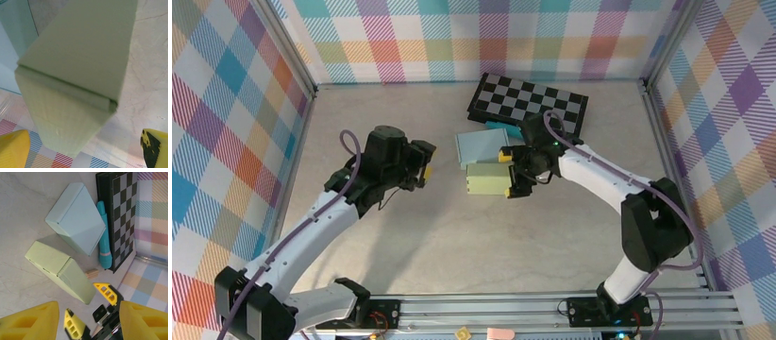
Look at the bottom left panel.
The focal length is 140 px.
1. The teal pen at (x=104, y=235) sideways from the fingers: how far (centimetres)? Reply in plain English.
Roughly 5.0 centimeters to the right.
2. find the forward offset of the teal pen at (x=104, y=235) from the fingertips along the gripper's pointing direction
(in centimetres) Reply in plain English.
34.8 centimeters from the fingertips.
